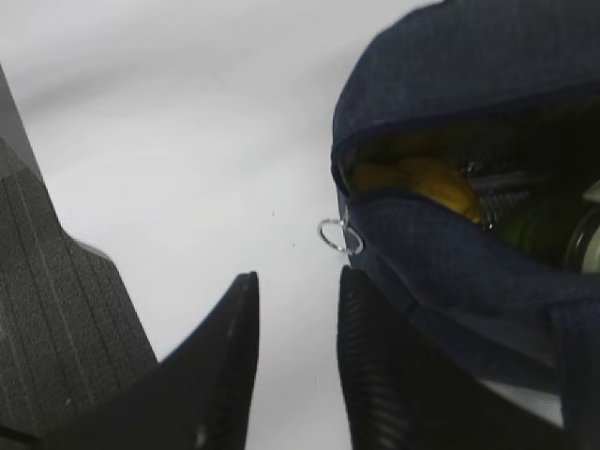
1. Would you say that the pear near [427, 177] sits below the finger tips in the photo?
No.
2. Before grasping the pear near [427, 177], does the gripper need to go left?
No
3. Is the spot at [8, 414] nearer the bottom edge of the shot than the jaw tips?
Yes.
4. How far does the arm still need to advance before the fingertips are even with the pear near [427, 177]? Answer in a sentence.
To be level with the pear near [427, 177], the gripper must still advance 0.178 metres.
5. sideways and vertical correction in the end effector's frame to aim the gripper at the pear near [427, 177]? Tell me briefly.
You'd move 0.088 metres to the right and 0.032 metres down.
